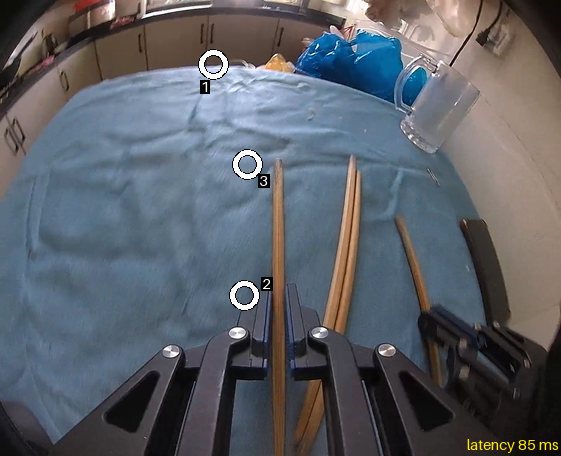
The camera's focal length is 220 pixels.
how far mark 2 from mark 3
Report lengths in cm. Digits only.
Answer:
10.6
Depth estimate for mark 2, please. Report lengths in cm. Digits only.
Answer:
12.5
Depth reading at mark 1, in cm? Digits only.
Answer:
90.1
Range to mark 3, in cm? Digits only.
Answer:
17.2
